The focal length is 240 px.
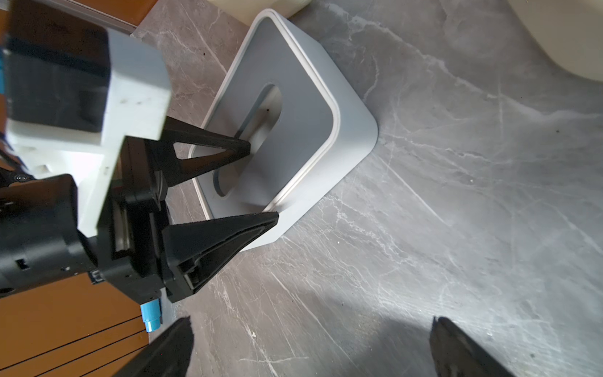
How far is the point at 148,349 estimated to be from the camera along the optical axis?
0.078 m

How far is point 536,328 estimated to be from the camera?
135 mm

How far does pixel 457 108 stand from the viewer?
15.9cm

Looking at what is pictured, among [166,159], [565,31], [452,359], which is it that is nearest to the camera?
[452,359]

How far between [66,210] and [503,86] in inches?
10.21

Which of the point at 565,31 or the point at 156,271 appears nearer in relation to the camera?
the point at 565,31

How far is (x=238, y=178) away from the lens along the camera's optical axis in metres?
0.228

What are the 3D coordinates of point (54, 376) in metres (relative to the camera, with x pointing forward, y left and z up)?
(0.499, 0.486, -0.347)

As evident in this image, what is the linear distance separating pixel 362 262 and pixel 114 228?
0.175 m

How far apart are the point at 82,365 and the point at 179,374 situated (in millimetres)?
670

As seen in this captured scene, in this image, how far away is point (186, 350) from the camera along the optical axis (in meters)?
0.094

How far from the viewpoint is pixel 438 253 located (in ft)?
0.553

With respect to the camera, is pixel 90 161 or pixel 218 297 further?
pixel 218 297

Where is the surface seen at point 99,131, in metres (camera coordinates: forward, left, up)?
(0.103, 0.081, 0.021)

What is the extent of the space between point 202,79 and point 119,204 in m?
0.283

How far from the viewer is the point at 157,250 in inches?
5.91

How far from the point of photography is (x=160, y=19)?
466 millimetres

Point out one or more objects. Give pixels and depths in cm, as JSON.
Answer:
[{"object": "cream boxes", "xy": [592, 36], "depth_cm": 8.8}]
